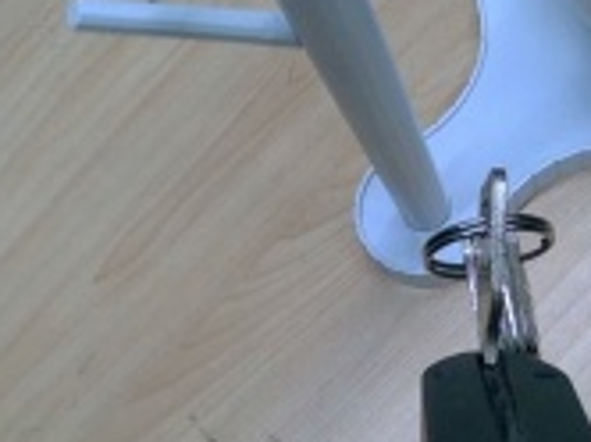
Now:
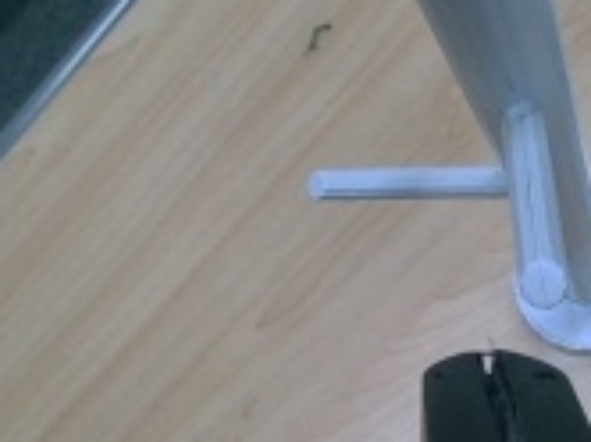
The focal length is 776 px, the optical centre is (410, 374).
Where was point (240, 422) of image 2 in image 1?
[76, 380]
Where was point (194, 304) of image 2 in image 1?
[27, 262]
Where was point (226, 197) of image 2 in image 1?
[62, 152]
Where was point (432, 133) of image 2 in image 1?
[272, 77]
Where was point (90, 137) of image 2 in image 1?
out of view
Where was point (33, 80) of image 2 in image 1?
out of view
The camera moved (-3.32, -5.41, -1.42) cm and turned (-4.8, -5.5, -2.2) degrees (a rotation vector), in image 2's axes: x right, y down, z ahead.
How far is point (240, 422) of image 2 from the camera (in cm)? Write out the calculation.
Same point in image 1: (76, 380)
Lens distortion: small
With the camera's turn undone = (76, 380) rotated by (4.8, 5.5, 2.2) degrees = (161, 305)
Shift in y = 305 - 422 = -117 px
Pixels from centre = 305 - 374 = -69 px
Depth = (focal length * move down - pixels from centre * move ahead) / shift = (776 * (-5.41) - (-69) * (-1.42)) / (-117) = (-4198.16 - 97.98) / (-117) = -4296.14 / (-117) = 36.7 cm
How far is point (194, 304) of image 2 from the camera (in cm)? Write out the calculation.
Same point in image 1: (27, 262)
Lens distortion: small
With the camera's turn undone = (27, 262) rotated by (4.8, 5.5, 2.2) degrees = (116, 188)
Shift in y = 188 - 304 = -116 px
Pixels from centre = 188 - 374 = -186 px
Depth = (focal length * move down - pixels from centre * move ahead) / shift = (776 * (-5.41) - (-186) * (-1.42)) / (-116) = (-4198.16 - 264.12) / (-116) = -4462.28 / (-116) = 38.5 cm
